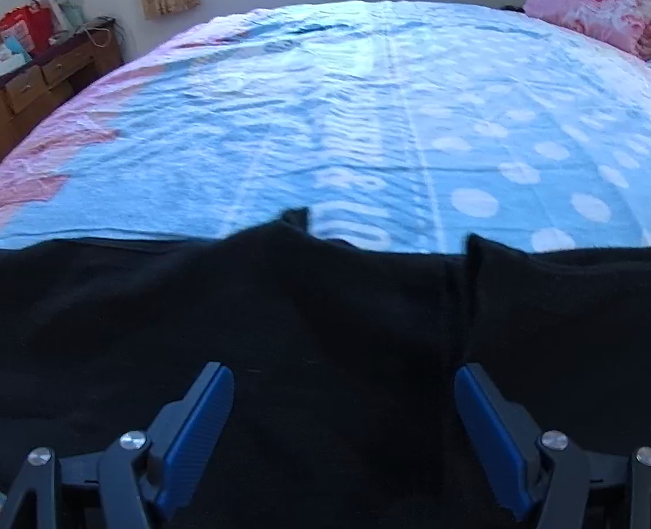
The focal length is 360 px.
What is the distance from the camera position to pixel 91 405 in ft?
0.40

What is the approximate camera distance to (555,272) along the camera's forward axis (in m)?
0.14

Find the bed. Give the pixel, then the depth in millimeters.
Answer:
(409, 123), 285 millimeters

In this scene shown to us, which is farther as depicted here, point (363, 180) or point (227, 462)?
point (363, 180)

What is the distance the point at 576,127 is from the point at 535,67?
219 mm

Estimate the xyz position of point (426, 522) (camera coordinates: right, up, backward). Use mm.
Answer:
(33, -88, -94)

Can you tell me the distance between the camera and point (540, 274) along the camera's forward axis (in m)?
0.14

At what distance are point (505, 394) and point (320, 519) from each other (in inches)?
3.21

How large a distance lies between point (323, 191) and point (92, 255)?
14.5cm

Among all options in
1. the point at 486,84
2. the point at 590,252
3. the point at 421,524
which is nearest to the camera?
the point at 421,524

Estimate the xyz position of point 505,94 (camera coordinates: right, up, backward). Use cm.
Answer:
(19.7, 19.1, -32.6)

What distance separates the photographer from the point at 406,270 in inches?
6.15

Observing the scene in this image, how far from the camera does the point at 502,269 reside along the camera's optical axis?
145mm

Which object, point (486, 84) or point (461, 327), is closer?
point (461, 327)

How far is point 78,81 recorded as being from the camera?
1653mm

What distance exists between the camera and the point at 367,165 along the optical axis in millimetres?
241

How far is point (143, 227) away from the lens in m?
0.21

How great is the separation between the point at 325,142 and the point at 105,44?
2.40 m
